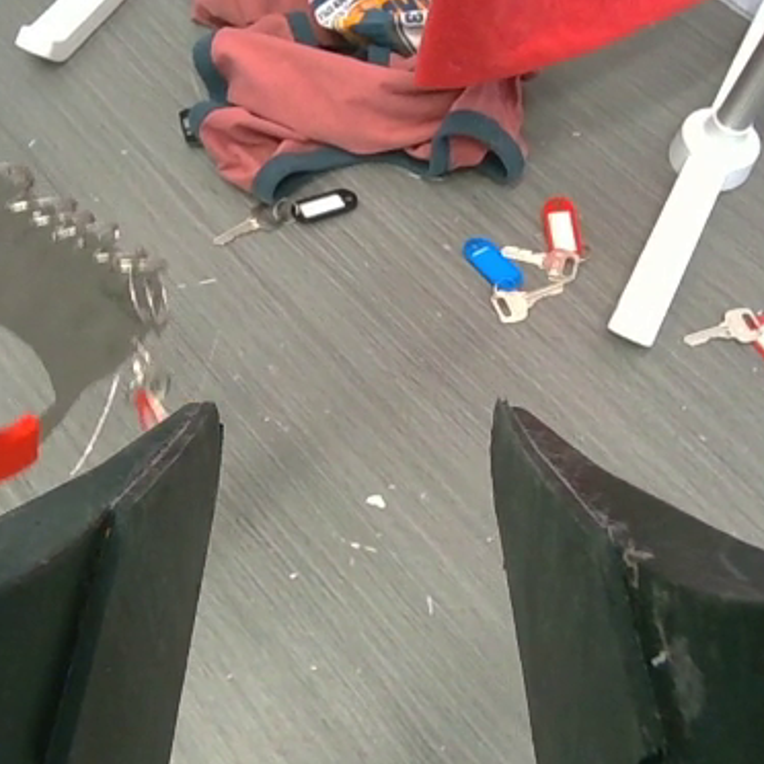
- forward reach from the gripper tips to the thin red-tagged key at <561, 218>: 33.2 cm
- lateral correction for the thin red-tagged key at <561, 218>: Right
